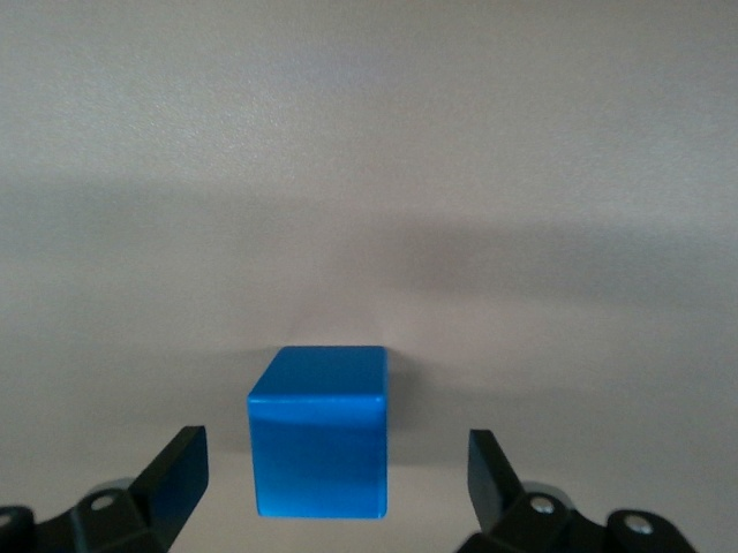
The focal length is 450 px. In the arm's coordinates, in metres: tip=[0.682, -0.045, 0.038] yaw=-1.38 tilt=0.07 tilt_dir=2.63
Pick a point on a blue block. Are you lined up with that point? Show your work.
Blue block: pixel (318, 400)
Where the gripper would land: (342, 440)
Error right in the image ≈ -0.007 m
Error up in the image ≈ 0.019 m
Image right, in the arm's axes = (cos(yaw), sin(yaw)) = (cos(-1.38), sin(-1.38)) = (0.190, -0.982)
Image up, in the arm's axes = (-sin(yaw), cos(yaw)) = (0.982, 0.190)
Move = error right × image right + error up × image up = -0.007 × (0.190, -0.982) + 0.019 × (0.982, 0.190) = (0.017, 0.010) m
New position = tip + move = (0.682, -0.045) + (0.017, 0.010) = (0.699, -0.035) m
Length of the move = √(0.017² + 0.010²) = 0.01972 m
Lined up (within 0.02 m)? 0.01972 < 0.02, so yes
